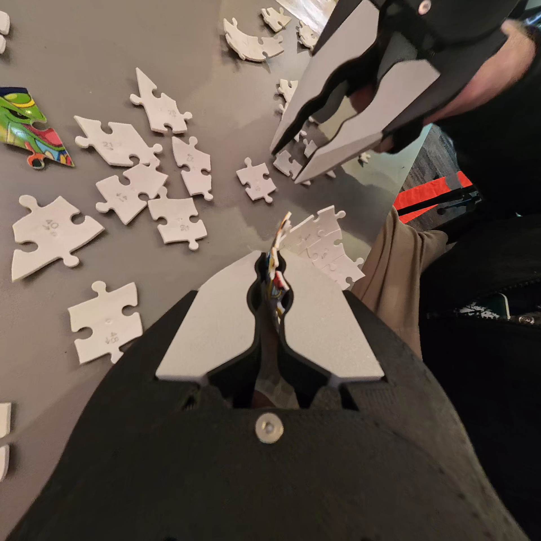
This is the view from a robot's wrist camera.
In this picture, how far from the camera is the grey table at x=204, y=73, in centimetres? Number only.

17.9

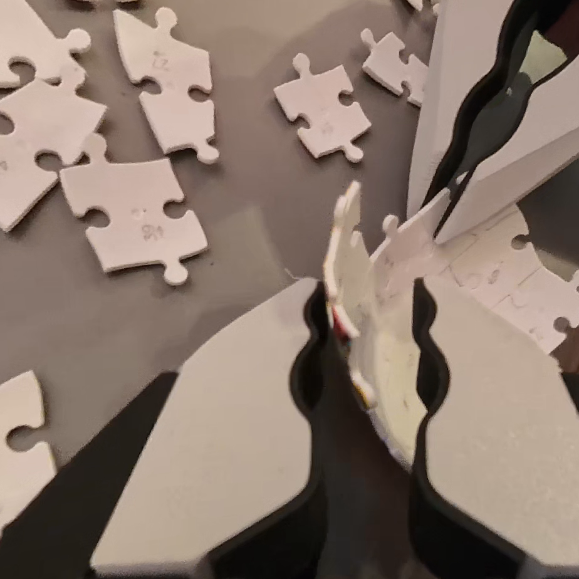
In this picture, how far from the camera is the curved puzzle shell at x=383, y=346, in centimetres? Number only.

14.9

